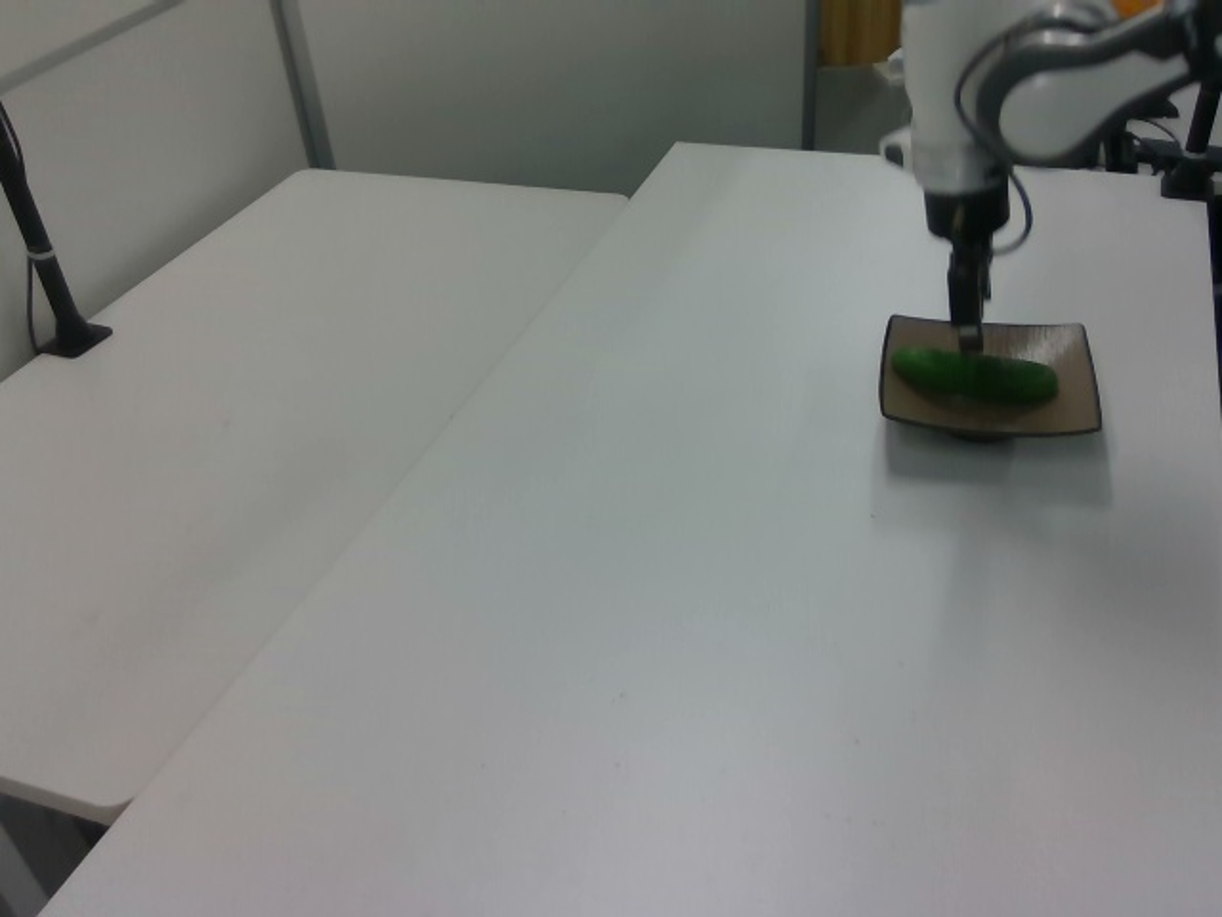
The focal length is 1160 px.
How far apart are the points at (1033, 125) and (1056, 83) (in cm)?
3.4
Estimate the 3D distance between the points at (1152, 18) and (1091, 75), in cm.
5.4
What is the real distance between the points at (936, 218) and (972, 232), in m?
0.04
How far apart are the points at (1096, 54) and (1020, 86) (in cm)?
5.6
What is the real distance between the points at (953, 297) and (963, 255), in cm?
4.2
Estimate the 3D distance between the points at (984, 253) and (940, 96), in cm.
17.4
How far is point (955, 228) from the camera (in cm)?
107.7
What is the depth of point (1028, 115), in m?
0.89
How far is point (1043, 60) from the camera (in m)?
0.88
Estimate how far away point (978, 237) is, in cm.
107.7
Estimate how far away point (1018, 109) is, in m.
0.89
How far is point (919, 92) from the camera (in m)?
1.01
